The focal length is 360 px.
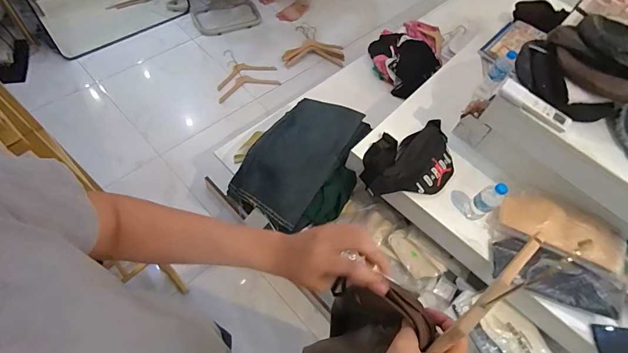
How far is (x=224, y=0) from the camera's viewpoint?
7.050 feet

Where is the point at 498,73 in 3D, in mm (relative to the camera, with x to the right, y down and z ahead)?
(622, -347, 1197)

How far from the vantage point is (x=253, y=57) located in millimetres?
2063

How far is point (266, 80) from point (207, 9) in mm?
626

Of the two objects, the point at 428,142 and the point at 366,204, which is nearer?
the point at 428,142

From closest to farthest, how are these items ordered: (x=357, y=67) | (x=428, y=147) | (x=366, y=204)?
(x=428, y=147)
(x=366, y=204)
(x=357, y=67)

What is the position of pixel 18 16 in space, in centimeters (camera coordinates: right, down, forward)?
(-146.3, -79.1, 176.3)

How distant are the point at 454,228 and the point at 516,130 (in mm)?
349

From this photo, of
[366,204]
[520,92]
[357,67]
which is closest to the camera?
[520,92]

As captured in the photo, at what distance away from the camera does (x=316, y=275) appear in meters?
0.383

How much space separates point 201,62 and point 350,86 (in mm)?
914

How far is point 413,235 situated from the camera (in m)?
1.206

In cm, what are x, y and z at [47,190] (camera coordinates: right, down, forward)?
(-24.9, 1.3, 33.2)

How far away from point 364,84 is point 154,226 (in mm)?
1424

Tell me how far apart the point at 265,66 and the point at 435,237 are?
1.421 metres

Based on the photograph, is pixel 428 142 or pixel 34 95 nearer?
pixel 428 142

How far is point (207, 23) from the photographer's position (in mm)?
2146

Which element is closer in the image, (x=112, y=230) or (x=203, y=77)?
(x=112, y=230)

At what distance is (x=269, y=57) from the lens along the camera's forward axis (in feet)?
6.804

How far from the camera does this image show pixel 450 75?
53.62 inches

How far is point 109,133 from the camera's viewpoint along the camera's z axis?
182.2 cm

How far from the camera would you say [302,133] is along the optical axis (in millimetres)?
1250

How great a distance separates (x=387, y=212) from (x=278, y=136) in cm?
47.4
